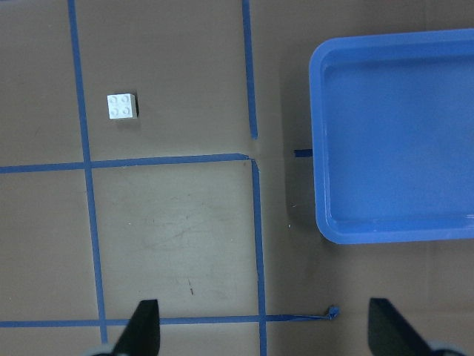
Compute the lateral displacement of the white block at (x=122, y=107) from the center of the fingertips. Reply in plain English.
The sideways correction needed to align the end effector with the white block at (x=122, y=107) is 6.8 in left.
From the tips of the fingers, how far forward along the approach axis is the white block at (x=122, y=107)? Reply in plain English.
Along the gripper's pointing direction, the white block at (x=122, y=107) lies ahead of the fingertips by 12.6 in.
